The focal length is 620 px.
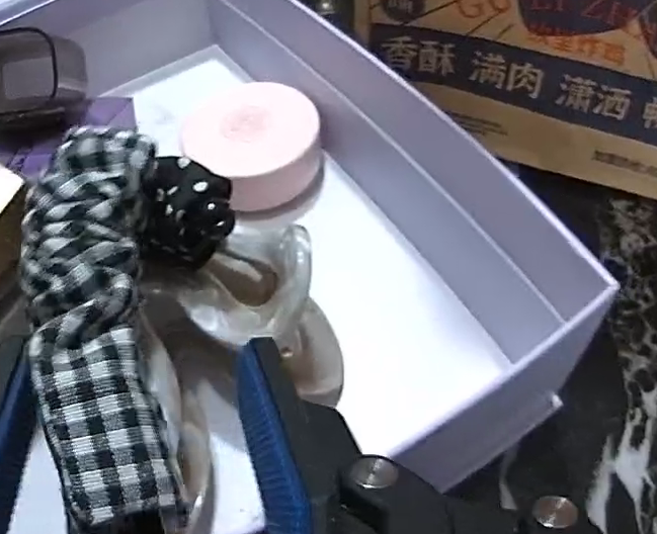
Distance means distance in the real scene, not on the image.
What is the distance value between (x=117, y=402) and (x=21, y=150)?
14.0 centimetres

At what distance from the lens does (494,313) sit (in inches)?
7.04

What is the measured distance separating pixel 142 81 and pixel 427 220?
0.155 meters

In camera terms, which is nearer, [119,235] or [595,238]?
[119,235]

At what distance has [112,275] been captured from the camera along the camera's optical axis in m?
0.115

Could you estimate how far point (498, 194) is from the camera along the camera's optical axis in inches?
6.12

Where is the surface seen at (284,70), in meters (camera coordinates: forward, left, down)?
(0.232, 0.015, -0.075)

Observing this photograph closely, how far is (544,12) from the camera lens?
0.585 feet

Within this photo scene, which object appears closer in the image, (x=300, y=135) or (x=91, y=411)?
(x=91, y=411)

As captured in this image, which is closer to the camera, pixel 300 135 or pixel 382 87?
pixel 382 87

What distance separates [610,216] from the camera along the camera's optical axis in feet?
0.704

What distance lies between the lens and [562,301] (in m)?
0.147

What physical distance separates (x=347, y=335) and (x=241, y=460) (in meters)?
0.049

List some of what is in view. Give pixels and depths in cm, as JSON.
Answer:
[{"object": "lavender gift box", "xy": [504, 410], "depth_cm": 13.5}, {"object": "dark translucent case", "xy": [9, 74], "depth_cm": 18.5}, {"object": "black-and-white checked hair bow", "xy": [95, 307], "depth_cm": 11.0}, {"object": "pink round tin", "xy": [250, 140], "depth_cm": 20.9}]

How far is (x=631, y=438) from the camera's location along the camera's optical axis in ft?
0.548

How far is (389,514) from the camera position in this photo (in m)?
0.078

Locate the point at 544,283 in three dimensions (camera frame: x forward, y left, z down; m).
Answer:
(0.152, -0.055, 0.005)

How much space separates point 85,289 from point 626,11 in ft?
0.563
